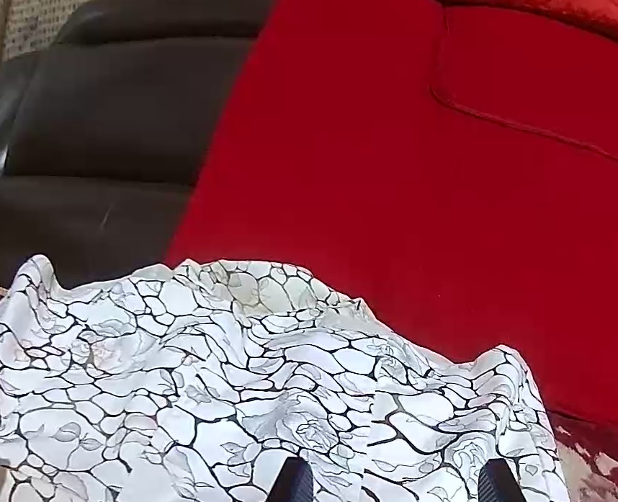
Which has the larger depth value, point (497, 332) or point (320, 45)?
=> Point (320, 45) is more distant.
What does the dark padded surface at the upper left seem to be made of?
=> It seems to be made of leather or a leather-like material.
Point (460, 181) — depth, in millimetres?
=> It's roughly 433 millimetres from the lens.
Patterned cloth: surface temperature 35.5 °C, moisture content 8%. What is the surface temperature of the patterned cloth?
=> 35.5 °C
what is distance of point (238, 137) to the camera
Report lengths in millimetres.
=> It's about 460 millimetres away.
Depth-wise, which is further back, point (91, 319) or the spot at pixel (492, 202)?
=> The spot at pixel (492, 202) is the more distant one.
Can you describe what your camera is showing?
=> A crumpled, patterned white cloth lies in front of a red surface and dark padded upholstery, with two dark gripper tips at the bottom edge.
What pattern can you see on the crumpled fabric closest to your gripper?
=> It has a network of dark, irregular lines like cracked stone, with faint flowers and leaves.
